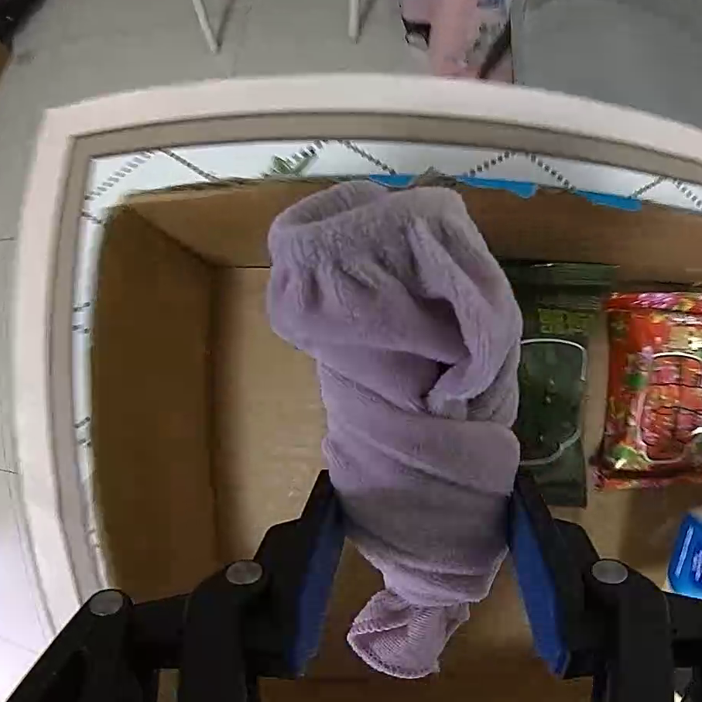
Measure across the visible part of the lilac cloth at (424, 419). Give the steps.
Real size ≈ 4.6 cm
Edges: (323, 444), (517, 397)
Size in pixels = √((517 − 323)² + (444 − 397)²) = 200 px
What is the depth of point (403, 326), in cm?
9.4
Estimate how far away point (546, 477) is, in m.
0.223
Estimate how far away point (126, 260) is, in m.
0.136
